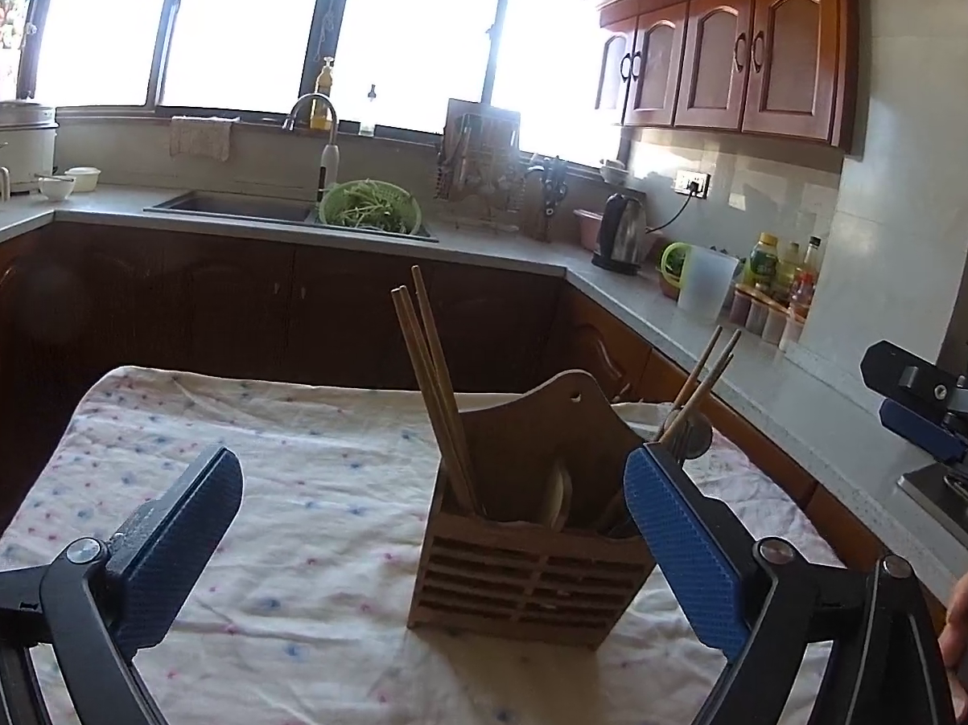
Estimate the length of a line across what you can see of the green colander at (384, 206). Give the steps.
Physical span ≈ 30.7 cm
Edge pixels: (321, 199), (421, 211)
Apparent span = √((421 - 321)² + (211 - 199)²) = 101 px
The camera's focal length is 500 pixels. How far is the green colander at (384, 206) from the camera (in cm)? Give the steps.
Distance = focal length · physical span / apparent span = 500 · 30.7 / 101 = 152.0 cm
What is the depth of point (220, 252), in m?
1.172
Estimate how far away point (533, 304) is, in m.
1.340
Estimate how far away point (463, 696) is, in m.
0.241
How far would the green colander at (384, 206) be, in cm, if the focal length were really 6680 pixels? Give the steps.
Distance = focal length · physical span / apparent span = 6680 · 30.7 / 101 = 2030.5 cm
